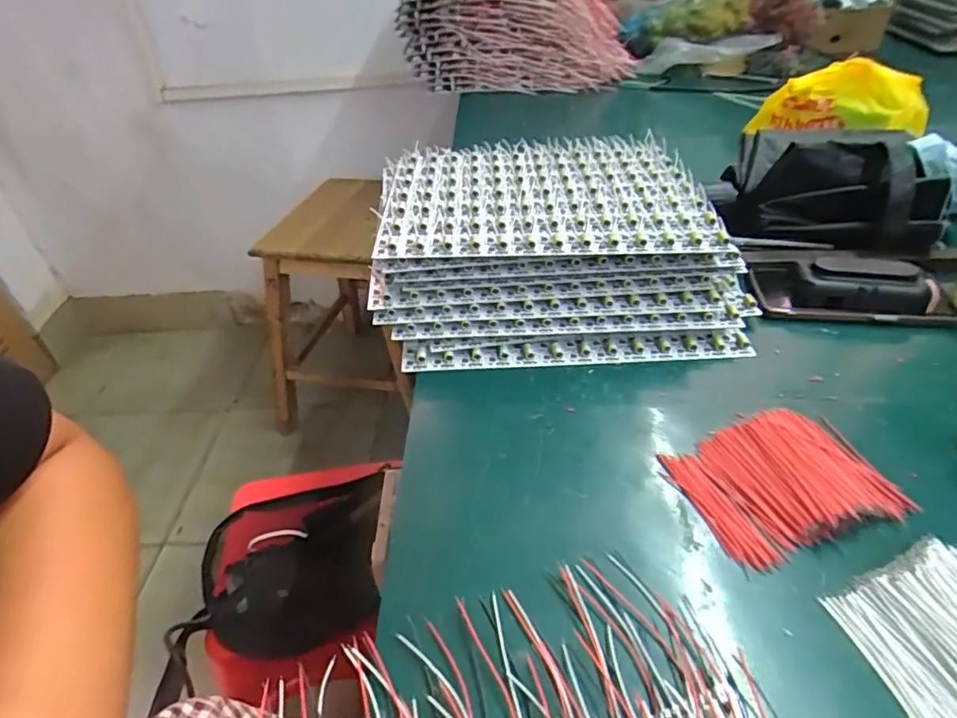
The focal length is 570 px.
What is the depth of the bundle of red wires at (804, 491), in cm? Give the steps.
Edges: (657, 454), (919, 509)
True size ≈ 17.3 cm
Size in the image = √((919 - 657)² + (509 - 454)²) = 268 px
Distance = focal length × true size / size in the image = 570 × 17.3 / 268 = 36.8 cm
